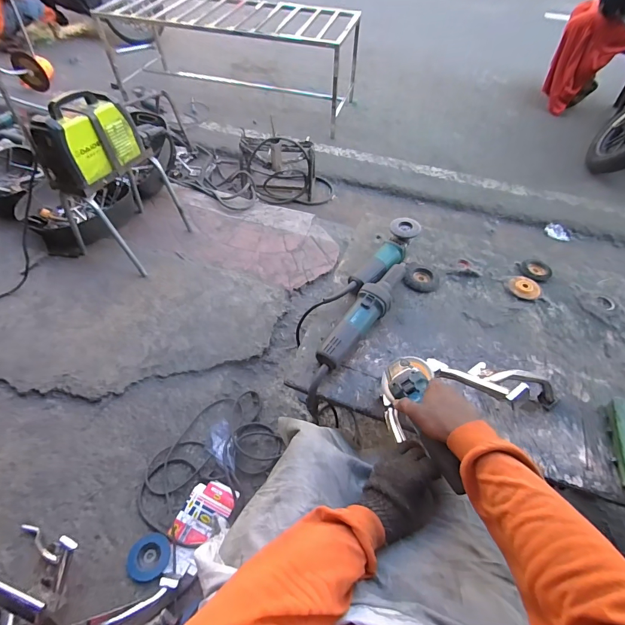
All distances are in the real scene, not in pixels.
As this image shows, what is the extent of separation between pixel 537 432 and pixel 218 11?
108.16 inches

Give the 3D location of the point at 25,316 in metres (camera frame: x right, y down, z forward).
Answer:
(-1.069, 0.017, 1.342)

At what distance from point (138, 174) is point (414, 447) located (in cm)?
160.3

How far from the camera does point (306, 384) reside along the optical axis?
0.757m

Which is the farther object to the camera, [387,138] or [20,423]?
[387,138]

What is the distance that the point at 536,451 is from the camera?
0.696 metres

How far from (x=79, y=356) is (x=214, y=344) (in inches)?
17.74

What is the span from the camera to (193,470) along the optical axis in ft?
3.366

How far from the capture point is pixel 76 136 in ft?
3.688

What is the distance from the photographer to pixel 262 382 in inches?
47.45

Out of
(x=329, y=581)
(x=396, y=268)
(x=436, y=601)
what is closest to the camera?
(x=329, y=581)

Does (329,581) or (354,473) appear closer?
(329,581)

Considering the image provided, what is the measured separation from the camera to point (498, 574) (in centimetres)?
46.9

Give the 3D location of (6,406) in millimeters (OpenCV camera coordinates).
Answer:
(-964, 299, 1131)

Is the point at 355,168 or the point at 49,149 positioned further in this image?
the point at 355,168

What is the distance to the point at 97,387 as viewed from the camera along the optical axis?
3.841 ft

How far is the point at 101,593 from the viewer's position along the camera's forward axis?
846 millimetres

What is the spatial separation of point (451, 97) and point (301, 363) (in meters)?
2.283

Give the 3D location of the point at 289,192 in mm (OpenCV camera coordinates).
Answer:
(-129, -669, 2012)

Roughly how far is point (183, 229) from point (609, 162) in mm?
2324

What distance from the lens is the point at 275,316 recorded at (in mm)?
1343

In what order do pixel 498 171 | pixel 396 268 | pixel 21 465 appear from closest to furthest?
1. pixel 396 268
2. pixel 21 465
3. pixel 498 171

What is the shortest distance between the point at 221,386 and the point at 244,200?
947mm
